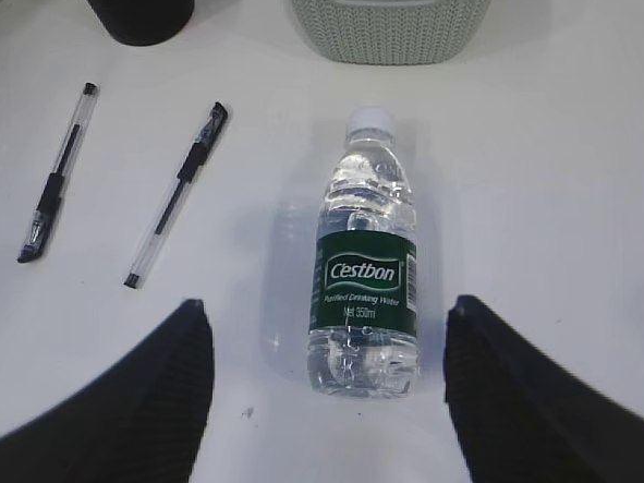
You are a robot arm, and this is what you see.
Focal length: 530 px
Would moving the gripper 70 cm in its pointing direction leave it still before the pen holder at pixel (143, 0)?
no
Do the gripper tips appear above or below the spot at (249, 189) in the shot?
In the shot, the gripper tips are below the spot at (249, 189).
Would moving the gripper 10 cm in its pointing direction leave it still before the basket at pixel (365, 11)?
yes
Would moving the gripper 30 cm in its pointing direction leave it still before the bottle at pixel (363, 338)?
no
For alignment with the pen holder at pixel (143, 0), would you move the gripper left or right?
The answer is left.
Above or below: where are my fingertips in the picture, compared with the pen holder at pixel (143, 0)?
In the picture, the fingertips are below the pen holder at pixel (143, 0).
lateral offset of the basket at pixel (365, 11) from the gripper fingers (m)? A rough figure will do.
Roughly 0.03 m to the right.
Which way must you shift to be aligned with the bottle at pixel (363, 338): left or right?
I'd say right.
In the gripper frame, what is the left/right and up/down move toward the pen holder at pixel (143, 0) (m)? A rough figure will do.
Go 0.13 m to the left and 0.04 m up.
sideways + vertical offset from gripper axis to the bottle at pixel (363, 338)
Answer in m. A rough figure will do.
The alignment correction needed for the bottle at pixel (363, 338) in the tool frame is 0.02 m to the right and 0.10 m down.
